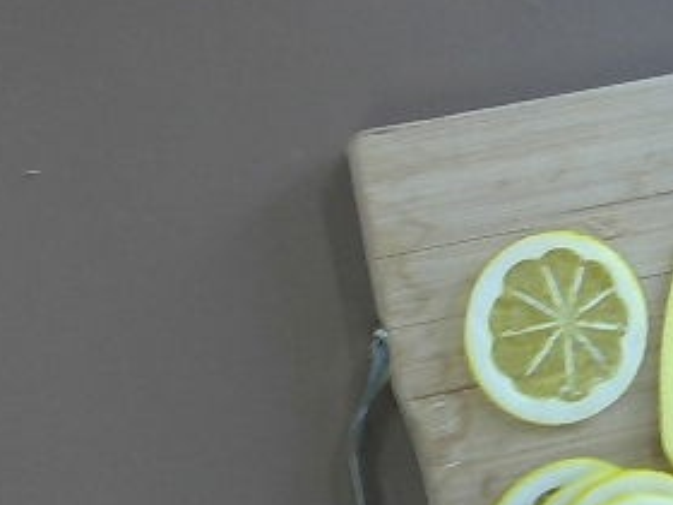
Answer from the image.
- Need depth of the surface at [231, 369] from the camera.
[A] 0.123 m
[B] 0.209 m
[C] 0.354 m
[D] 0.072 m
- [C] 0.354 m
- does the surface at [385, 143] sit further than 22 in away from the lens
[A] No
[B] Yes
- [A] No
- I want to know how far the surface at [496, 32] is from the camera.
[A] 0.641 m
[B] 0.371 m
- [B] 0.371 m
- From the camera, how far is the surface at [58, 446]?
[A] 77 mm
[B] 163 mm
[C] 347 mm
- [C] 347 mm
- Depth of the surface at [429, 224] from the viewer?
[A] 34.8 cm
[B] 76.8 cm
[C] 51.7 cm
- [A] 34.8 cm
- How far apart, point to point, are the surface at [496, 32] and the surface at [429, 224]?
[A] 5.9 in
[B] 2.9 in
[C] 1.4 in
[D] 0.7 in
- [B] 2.9 in
